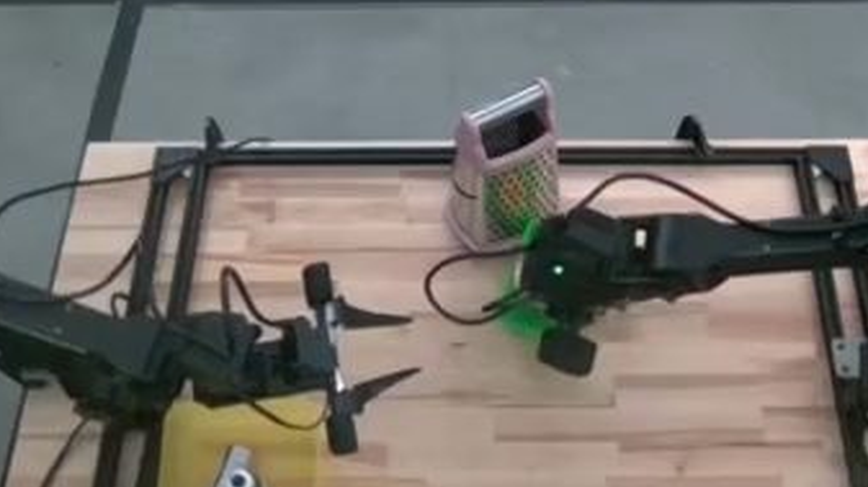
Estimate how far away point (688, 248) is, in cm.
75.5
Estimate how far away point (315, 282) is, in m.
0.79
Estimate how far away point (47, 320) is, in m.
0.73
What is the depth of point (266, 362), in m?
0.78
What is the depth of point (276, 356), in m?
0.78
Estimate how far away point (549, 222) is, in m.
0.82
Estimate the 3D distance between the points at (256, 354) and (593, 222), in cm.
40.1
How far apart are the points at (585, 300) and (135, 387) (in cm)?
45.6
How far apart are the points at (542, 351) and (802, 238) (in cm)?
30.6
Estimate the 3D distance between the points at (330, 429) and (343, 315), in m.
0.11
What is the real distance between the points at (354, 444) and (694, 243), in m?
0.37
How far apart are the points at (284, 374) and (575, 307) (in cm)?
32.4
